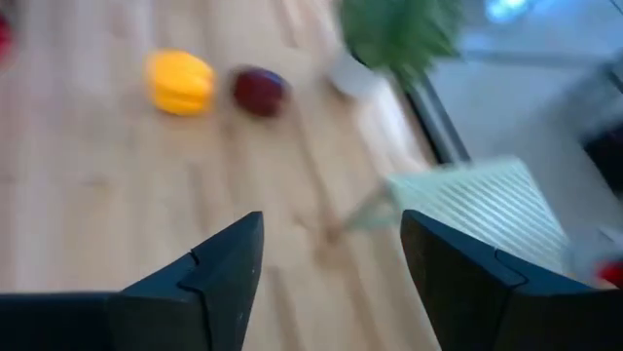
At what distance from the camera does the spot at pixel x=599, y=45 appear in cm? 304 centimetres
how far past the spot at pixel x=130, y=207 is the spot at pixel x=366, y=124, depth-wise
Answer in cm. 17 centimetres
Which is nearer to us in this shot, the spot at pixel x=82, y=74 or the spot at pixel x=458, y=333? the spot at pixel x=458, y=333
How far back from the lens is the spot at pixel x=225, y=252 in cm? 8 centimetres
